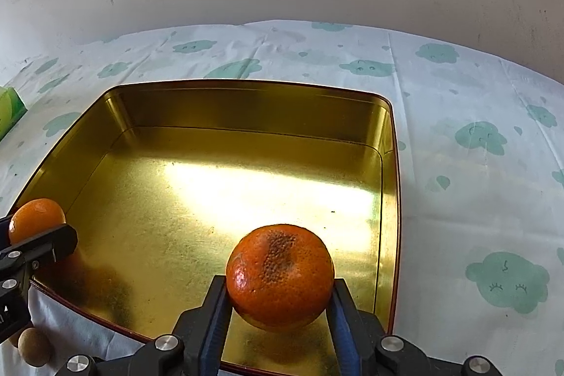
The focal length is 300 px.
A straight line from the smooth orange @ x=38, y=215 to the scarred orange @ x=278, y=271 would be 146 millimetres long.
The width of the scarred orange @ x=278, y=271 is 38 millimetres.
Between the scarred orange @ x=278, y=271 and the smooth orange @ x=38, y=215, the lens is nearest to the scarred orange.
